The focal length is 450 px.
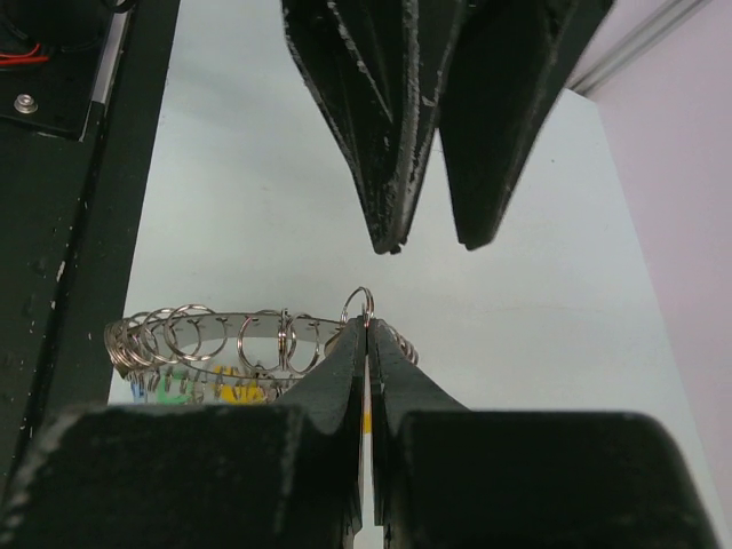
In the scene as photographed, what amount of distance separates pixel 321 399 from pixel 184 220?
32.5cm

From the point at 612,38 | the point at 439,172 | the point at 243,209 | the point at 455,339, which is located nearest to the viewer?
the point at 243,209

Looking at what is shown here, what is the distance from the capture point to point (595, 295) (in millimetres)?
601

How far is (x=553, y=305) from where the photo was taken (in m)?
0.550

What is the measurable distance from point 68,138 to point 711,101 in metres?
0.804

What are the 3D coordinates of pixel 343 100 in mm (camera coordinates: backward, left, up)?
(-140, 9, 56)

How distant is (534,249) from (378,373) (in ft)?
1.718

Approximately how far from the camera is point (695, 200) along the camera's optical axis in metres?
0.644

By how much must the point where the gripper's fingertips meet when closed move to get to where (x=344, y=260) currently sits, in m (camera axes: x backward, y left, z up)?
(-0.278, 0.024, 0.033)

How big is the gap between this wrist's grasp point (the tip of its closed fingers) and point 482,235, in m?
0.049

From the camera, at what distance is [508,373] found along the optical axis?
475mm

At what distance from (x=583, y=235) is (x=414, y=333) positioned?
352 millimetres

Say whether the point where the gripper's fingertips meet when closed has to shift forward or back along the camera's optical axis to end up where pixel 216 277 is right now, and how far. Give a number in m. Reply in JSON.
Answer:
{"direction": "forward", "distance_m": 0.212}

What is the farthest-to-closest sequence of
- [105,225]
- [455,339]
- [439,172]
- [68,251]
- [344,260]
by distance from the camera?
[439,172] > [455,339] > [344,260] > [105,225] > [68,251]

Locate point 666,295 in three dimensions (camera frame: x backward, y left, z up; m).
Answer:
(-0.664, -0.442, -0.027)

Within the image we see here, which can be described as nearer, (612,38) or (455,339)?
(455,339)

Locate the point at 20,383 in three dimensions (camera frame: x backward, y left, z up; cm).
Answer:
(-27.5, 21.9, -6.6)

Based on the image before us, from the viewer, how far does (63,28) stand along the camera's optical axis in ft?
1.126

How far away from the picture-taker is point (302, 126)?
0.461 m

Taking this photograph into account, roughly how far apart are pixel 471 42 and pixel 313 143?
1.103 feet

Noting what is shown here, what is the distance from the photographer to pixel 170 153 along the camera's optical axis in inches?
14.97

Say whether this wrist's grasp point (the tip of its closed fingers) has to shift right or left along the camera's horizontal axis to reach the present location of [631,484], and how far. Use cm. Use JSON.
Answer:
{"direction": "right", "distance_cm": 1.9}

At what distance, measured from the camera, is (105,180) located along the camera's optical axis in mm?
354

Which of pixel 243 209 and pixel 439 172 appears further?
pixel 439 172

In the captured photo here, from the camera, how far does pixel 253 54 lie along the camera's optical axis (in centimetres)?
46.5

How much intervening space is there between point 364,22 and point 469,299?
0.394m

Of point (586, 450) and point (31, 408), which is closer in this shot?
point (586, 450)
